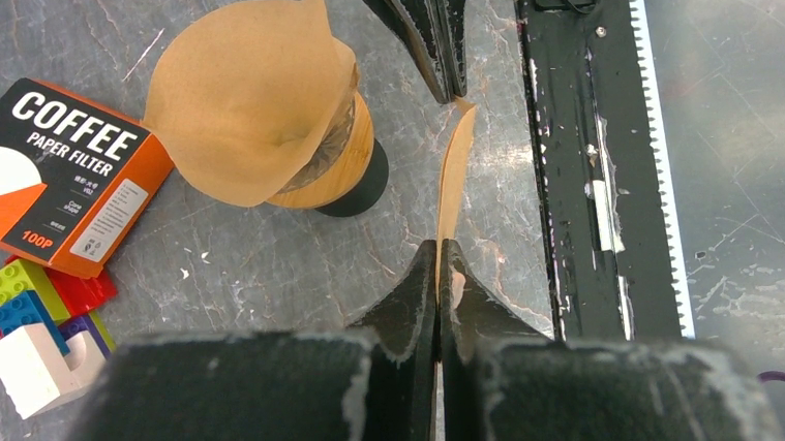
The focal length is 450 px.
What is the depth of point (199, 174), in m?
0.218
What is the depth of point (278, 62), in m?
0.262
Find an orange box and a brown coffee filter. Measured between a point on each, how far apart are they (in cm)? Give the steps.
Orange box: pixel (86, 166), depth ≈ 37.7 cm
Brown coffee filter: pixel (253, 76), depth ≈ 26.4 cm
Gap in the image plane ≈ 19.8 cm
Depth gap = 37.7 - 26.4 = 11.3 cm
Distance = √(gap in the image plane² + depth gap²) = √(19.8² + 11.3²) = 22.8 cm
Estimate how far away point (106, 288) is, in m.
0.410
